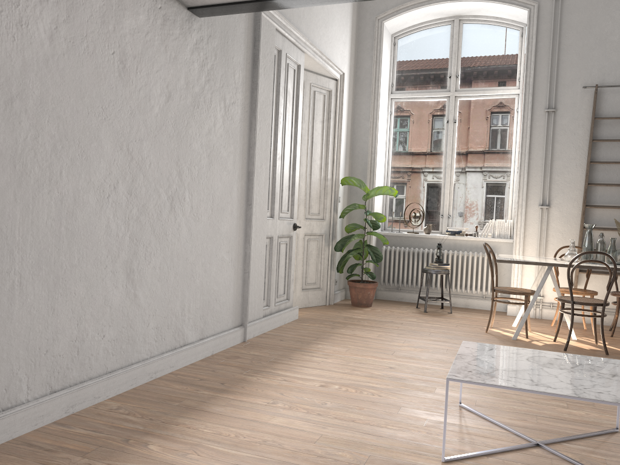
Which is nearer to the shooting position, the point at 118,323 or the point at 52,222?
the point at 52,222

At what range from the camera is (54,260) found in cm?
269

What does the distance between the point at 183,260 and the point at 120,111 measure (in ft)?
3.70

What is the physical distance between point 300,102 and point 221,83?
1655mm

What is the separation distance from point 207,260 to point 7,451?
1.93 m

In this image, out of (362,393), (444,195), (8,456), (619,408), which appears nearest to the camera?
(8,456)

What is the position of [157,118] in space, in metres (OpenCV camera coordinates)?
(-0.96, -0.75, 3.39)

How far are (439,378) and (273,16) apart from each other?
3395 mm

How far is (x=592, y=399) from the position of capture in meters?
2.24

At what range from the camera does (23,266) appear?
8.29ft

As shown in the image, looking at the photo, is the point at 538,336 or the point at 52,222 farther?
the point at 538,336

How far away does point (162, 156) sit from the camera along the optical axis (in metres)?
3.46

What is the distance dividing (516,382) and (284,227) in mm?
3327

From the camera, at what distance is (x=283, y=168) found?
5.34 m

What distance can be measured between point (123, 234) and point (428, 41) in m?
5.77

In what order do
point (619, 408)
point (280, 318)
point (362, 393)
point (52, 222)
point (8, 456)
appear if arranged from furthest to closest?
point (280, 318) → point (362, 393) → point (619, 408) → point (52, 222) → point (8, 456)

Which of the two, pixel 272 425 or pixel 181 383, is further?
pixel 181 383

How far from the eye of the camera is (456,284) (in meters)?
7.15

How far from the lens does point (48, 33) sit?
2577 mm

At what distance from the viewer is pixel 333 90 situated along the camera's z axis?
6.63 metres

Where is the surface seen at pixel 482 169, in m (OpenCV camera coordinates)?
(2.33, -0.91, 7.24)

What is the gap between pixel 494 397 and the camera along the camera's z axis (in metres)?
3.43

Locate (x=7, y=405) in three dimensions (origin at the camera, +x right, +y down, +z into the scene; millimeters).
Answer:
(-1400, 781, 2485)
